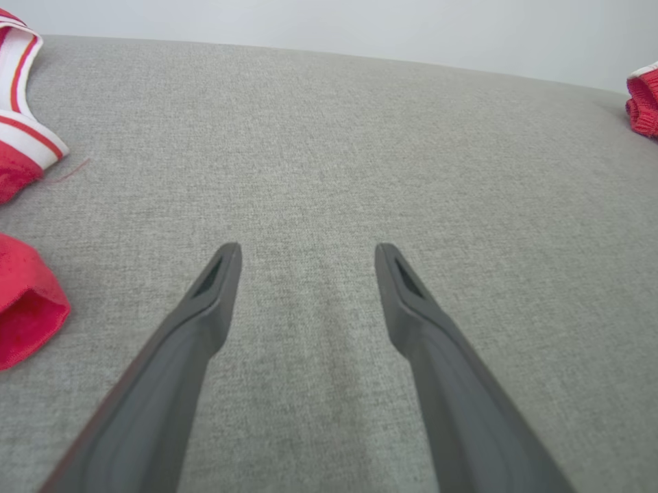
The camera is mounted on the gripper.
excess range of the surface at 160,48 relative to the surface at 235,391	13.3 cm
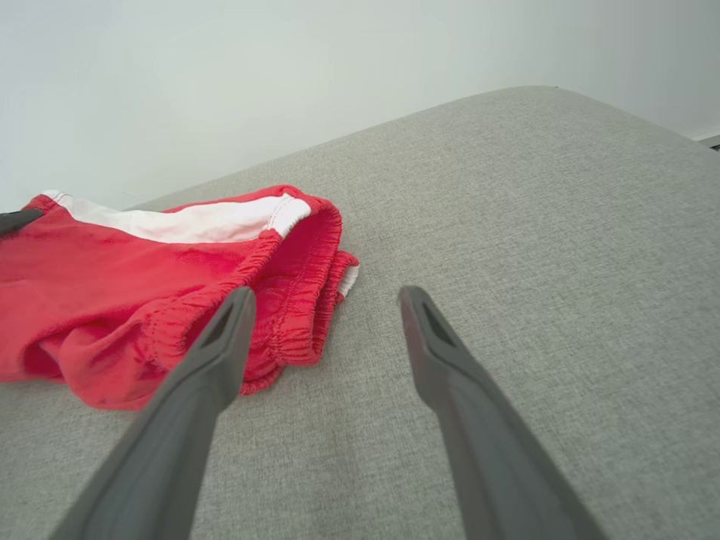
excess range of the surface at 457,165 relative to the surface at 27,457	11.8 cm
